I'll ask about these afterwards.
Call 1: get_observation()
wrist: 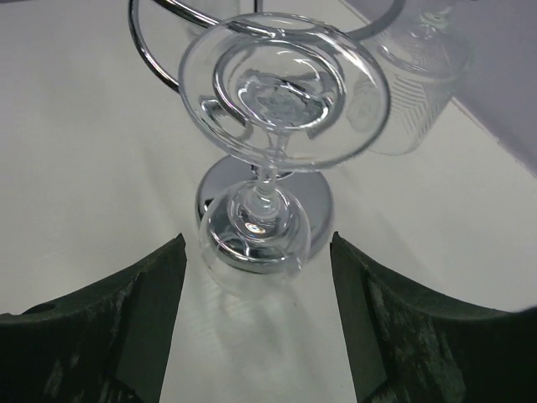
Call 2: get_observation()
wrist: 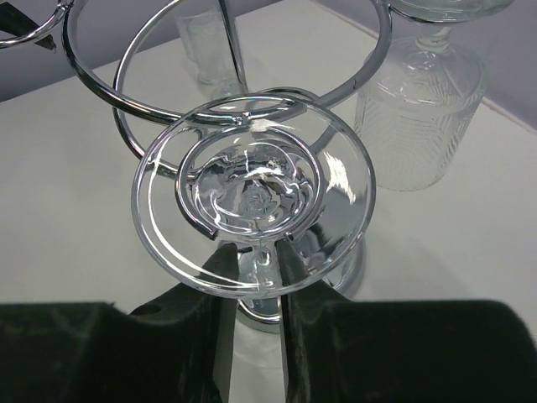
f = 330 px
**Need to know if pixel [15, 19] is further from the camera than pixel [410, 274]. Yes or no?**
No

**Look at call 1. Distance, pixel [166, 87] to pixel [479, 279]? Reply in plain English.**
44.9 centimeters

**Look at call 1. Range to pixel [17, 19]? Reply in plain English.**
I'd say 53.2 centimeters.

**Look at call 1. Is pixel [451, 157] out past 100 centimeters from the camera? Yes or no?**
No

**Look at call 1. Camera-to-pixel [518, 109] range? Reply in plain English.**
The camera is 42.1 centimeters from pixel [518, 109].

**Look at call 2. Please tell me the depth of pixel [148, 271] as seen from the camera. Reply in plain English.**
34.9 centimeters from the camera.

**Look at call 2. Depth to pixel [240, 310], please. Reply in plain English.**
Close to 31.1 centimeters.

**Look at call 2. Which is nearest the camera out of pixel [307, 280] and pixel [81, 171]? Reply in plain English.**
Pixel [307, 280] is closer to the camera.

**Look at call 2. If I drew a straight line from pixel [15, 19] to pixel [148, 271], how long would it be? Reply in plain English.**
About 24.0 centimeters apart.

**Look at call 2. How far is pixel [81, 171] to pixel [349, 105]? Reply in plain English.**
roughly 39.4 centimeters

